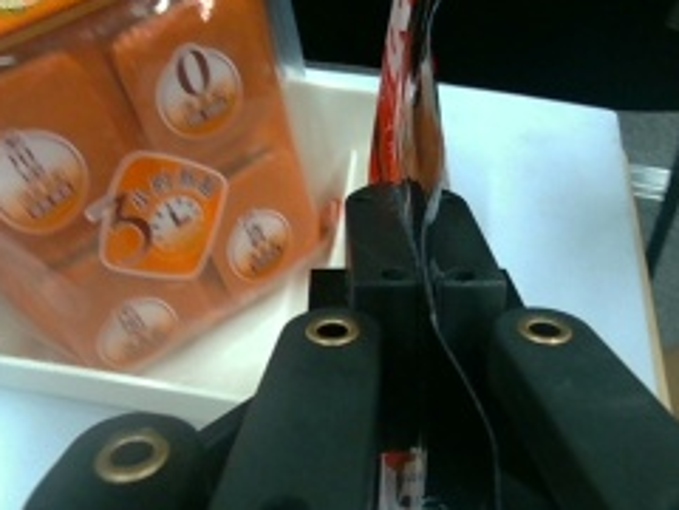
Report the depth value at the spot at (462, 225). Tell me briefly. Looks like 9.9 centimeters.
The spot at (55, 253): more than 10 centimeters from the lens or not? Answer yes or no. yes
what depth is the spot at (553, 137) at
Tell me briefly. The depth is 40.5 centimeters.
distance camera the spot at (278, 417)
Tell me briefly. Estimated at 6.4 centimeters.
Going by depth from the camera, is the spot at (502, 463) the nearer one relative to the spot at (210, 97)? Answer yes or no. yes
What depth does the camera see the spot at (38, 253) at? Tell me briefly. The depth is 22.6 centimeters.
